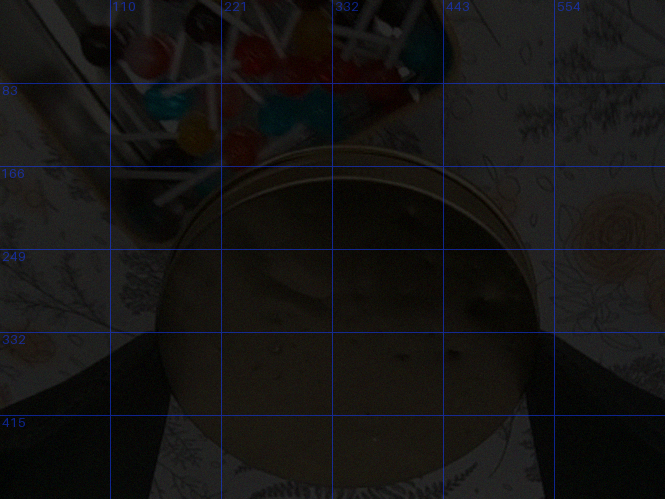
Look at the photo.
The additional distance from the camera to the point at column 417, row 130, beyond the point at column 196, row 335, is 10 cm.
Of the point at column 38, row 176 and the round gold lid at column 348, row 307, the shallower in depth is the round gold lid at column 348, row 307.
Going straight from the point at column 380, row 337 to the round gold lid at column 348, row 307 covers 1 cm.
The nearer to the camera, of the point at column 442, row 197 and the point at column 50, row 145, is the point at column 442, row 197.
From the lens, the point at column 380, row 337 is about 13 cm away.
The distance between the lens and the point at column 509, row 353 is 13 cm.
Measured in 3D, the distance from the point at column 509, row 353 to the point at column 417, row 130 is 12 cm.
